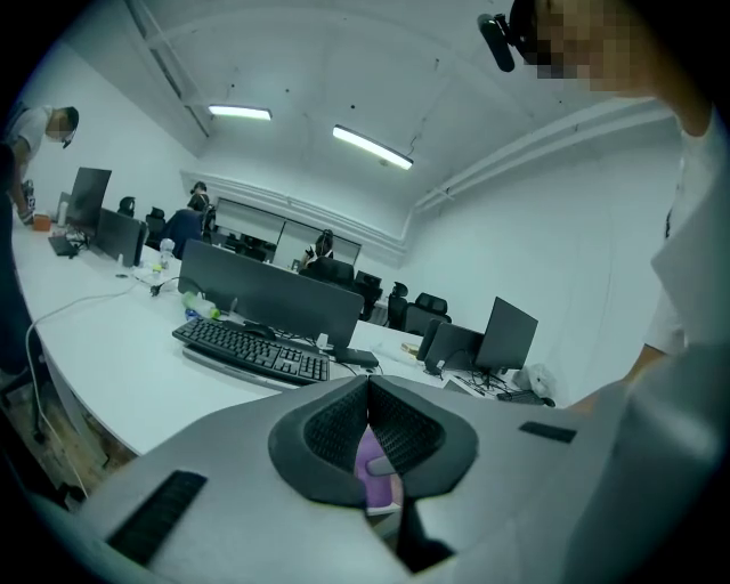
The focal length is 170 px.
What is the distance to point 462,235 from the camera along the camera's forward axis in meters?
2.304

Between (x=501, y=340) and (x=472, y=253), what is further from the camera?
(x=472, y=253)

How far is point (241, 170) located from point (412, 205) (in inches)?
146.53

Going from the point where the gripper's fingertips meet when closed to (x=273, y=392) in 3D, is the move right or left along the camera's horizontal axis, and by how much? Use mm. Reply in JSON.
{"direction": "left", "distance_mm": 231}

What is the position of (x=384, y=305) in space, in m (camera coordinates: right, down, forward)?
(0.363, 0.268, 3.432)

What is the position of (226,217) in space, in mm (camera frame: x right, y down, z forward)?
(-3179, -1693, 3092)

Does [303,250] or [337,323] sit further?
[303,250]

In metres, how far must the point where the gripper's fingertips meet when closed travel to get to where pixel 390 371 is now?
0.643

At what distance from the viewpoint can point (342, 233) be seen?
3601mm

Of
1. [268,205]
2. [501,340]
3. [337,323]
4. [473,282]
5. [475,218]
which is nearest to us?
[337,323]

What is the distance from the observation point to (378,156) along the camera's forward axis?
8.777ft

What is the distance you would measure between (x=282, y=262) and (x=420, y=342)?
10.923 feet

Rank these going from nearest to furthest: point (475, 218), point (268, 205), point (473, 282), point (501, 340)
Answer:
point (501, 340), point (473, 282), point (475, 218), point (268, 205)

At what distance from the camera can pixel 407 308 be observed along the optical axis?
6.266 feet

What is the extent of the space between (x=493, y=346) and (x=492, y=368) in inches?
13.05

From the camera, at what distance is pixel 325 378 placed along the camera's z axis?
0.421 m

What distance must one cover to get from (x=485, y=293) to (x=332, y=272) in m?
1.635

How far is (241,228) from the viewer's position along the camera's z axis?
321.2cm

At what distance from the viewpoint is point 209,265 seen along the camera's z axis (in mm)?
543

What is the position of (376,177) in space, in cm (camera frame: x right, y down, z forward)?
(21.4, -242.6, 325.2)

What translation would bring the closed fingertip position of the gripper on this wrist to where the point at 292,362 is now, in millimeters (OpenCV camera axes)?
(-213, 141, 325)

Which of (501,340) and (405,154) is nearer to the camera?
(501,340)

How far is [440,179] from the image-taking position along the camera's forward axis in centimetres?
269.8

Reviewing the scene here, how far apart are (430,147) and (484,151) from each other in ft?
2.650

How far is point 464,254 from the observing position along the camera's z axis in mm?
2165

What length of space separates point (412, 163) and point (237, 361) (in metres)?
2.753

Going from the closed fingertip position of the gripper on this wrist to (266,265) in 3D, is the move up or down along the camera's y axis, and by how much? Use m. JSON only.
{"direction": "up", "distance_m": 0.155}
